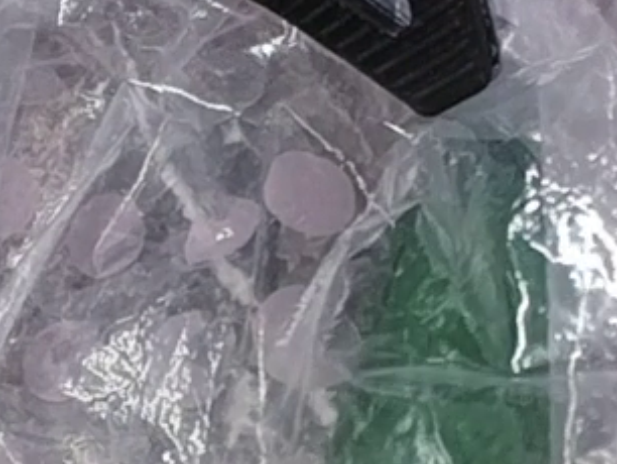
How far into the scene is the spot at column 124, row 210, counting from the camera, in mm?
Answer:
206 mm.
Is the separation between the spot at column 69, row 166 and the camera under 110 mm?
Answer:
No.
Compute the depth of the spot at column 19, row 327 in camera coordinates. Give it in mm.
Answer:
187 mm.
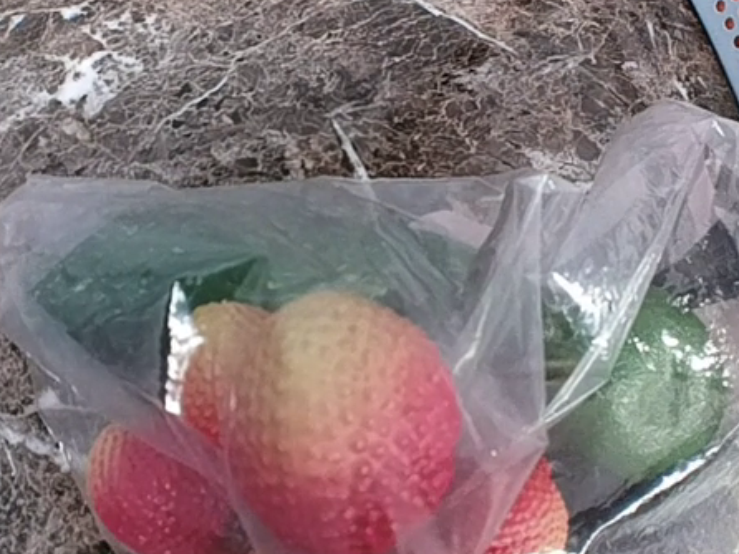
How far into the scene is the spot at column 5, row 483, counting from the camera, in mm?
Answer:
140 mm.
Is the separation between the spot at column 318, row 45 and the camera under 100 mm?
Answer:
No.
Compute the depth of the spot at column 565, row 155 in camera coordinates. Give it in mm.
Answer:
247 mm.
